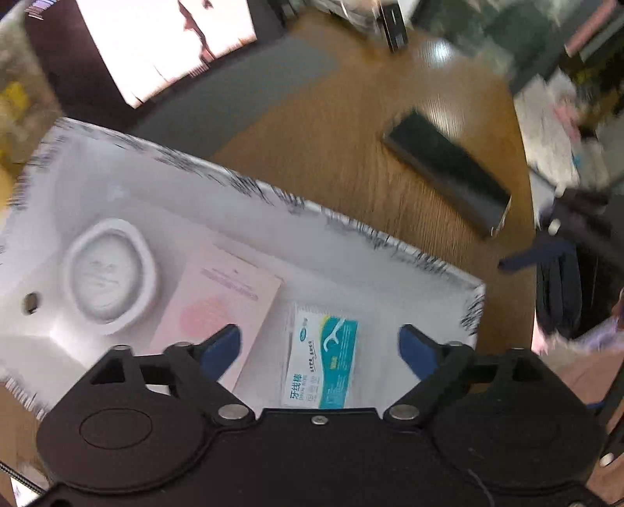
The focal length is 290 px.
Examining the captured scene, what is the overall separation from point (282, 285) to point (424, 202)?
0.518 feet

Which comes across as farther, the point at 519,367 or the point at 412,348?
the point at 412,348

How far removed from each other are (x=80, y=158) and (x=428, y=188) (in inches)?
11.83

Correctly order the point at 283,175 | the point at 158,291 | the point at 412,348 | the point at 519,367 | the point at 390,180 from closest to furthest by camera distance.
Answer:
the point at 519,367, the point at 412,348, the point at 158,291, the point at 283,175, the point at 390,180

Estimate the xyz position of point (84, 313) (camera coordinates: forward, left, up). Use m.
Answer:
(0.149, 0.162, -0.039)

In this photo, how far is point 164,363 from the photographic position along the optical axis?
3.30 inches

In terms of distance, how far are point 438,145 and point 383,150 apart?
6.4cm

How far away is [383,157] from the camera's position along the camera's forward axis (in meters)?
0.272

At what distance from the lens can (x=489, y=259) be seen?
0.872 ft

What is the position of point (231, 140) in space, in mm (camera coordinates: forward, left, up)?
(243, 81, 106)

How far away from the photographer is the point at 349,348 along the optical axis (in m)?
0.208

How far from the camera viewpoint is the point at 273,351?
0.650 ft

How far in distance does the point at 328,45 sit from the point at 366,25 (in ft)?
0.318

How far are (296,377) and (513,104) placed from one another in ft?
1.799

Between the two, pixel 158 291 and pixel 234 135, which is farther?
pixel 234 135

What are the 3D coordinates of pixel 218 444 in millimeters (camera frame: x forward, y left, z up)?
(46, 20, -37)

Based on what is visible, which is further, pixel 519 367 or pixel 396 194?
pixel 396 194

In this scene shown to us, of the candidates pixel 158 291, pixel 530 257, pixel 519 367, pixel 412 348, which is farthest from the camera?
pixel 158 291

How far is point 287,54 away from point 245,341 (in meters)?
0.323

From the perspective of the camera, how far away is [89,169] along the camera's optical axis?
15.0 centimetres

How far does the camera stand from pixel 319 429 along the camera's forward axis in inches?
2.06

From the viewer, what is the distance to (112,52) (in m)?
0.159

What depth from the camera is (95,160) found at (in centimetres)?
15.2
